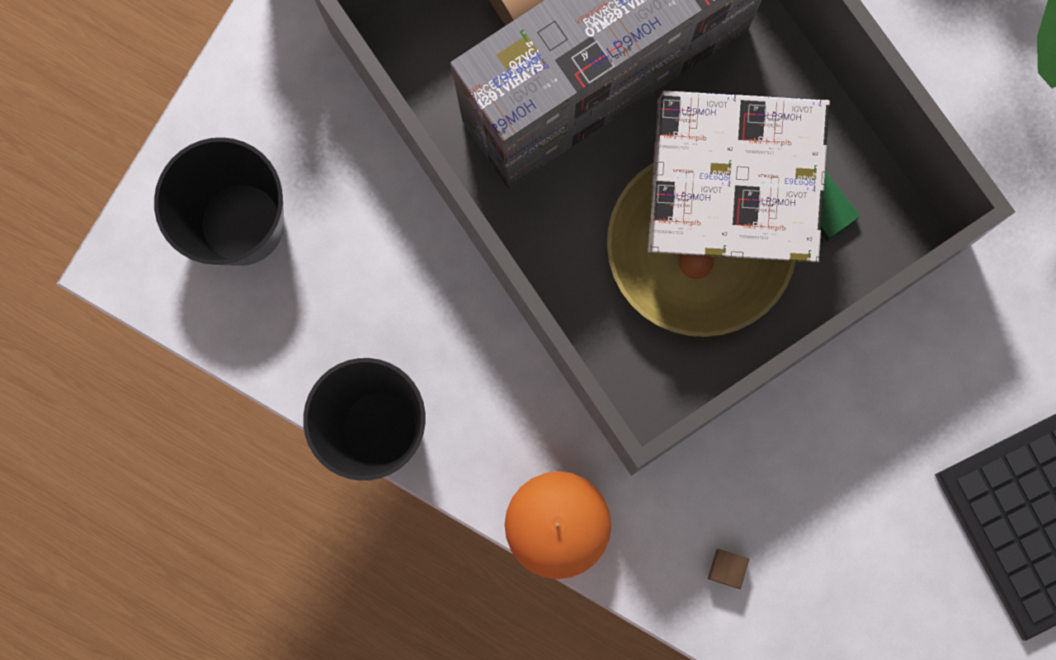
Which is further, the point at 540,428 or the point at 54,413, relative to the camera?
the point at 54,413

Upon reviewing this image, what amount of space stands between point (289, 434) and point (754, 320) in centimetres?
81.4

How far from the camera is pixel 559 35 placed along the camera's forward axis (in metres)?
1.04

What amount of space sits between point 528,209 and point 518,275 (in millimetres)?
136

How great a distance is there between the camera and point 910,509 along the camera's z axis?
1162mm

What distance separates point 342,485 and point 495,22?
74.5cm

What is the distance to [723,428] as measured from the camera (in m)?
1.17

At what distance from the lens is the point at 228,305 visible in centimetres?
119.5

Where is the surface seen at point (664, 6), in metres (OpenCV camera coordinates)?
(0.088, -0.208, 1.044)

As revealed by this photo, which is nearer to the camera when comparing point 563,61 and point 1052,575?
point 563,61

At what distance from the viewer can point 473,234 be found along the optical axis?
1125mm

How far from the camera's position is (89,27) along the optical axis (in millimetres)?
1893

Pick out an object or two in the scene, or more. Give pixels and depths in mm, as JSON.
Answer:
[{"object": "box", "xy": [738, 176], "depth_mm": 1075}]

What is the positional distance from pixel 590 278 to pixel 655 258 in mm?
50

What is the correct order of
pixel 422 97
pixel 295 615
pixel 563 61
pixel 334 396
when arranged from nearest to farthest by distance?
pixel 563 61, pixel 334 396, pixel 422 97, pixel 295 615

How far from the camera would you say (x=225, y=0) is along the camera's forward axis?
1.89 metres

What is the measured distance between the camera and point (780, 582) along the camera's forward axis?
3.799 feet

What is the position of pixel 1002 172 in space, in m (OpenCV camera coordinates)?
(0.348, -0.115, 1.192)
